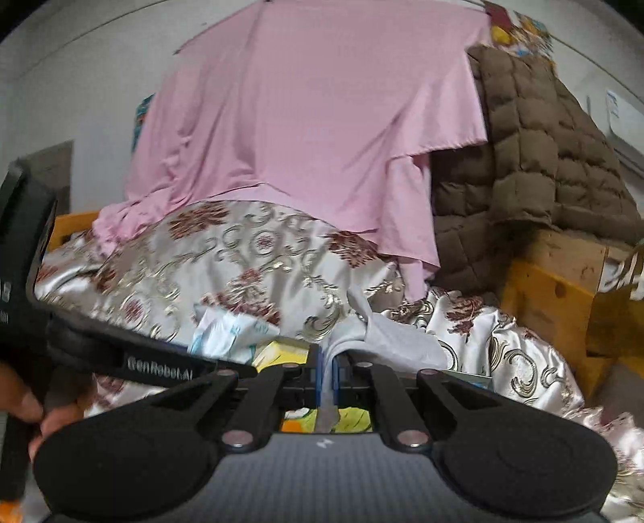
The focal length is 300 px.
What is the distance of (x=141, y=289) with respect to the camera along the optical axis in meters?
0.487

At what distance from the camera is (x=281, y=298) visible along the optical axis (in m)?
0.523

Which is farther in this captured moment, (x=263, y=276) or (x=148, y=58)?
(x=148, y=58)

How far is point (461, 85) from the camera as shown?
0.538m

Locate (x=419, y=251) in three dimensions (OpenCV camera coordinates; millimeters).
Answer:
(199, -61, 615)

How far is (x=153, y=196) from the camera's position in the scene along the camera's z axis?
0.869 m

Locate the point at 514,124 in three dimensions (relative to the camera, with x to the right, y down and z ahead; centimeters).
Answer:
(36.7, -30.2, 43.8)

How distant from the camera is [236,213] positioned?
65.8 cm

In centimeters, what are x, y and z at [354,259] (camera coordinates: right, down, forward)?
(5.7, -4.1, 59.0)

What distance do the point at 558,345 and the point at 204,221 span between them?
2.370 feet

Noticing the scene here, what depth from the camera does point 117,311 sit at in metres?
0.450

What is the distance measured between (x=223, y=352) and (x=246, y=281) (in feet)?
1.147

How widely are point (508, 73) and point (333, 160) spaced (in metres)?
0.598

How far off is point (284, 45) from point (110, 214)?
83.3 cm

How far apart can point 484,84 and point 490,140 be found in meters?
0.145

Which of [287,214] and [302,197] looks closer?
[287,214]

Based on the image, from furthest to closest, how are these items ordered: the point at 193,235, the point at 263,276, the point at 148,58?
the point at 148,58, the point at 193,235, the point at 263,276

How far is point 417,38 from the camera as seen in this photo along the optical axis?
77.7 centimetres

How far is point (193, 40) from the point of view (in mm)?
858

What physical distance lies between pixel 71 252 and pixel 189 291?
0.369 meters

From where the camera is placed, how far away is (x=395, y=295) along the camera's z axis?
570 mm

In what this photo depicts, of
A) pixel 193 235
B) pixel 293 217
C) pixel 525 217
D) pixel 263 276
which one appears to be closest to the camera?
pixel 525 217

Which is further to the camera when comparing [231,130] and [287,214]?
[231,130]
